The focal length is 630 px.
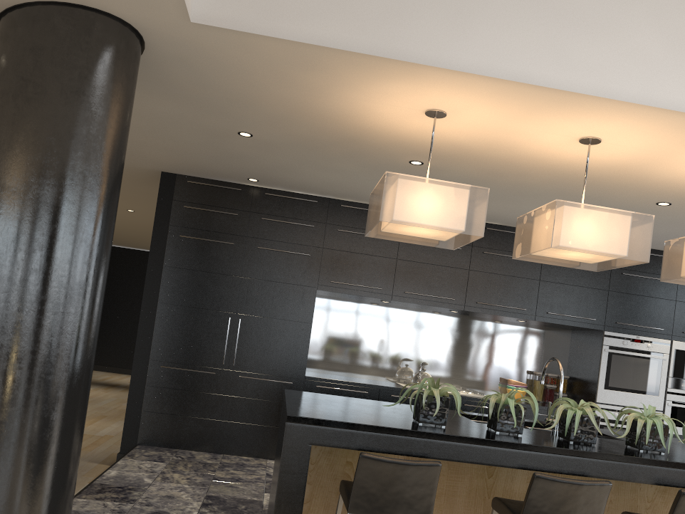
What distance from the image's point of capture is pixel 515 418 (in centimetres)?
310

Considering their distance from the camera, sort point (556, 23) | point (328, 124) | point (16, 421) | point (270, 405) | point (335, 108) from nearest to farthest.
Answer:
1. point (16, 421)
2. point (556, 23)
3. point (335, 108)
4. point (328, 124)
5. point (270, 405)

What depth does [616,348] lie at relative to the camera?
6.15 m

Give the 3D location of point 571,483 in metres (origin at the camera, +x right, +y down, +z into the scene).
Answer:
(1.01, 1.00, 2.69)

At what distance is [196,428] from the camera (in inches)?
223

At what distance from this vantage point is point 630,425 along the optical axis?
3108 millimetres

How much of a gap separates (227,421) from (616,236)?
3.82 meters

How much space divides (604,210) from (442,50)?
1.19 m

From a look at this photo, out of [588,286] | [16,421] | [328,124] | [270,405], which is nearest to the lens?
[16,421]

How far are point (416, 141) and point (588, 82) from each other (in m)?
1.24

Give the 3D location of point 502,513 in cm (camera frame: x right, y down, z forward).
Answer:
(78, 124, 295)

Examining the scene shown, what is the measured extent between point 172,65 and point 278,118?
79cm

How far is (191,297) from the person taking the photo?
579cm

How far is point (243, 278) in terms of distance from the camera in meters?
5.85

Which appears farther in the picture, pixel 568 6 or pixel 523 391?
pixel 523 391

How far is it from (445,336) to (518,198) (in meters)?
2.08

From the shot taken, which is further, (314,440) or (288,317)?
(288,317)

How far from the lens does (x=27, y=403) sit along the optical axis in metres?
2.68

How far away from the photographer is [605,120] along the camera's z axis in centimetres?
332

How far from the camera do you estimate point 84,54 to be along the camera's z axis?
288 centimetres

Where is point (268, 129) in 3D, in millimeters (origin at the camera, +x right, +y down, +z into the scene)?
(-488, -838, 4262)

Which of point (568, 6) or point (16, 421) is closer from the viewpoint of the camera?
point (16, 421)

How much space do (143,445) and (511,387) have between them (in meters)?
3.72
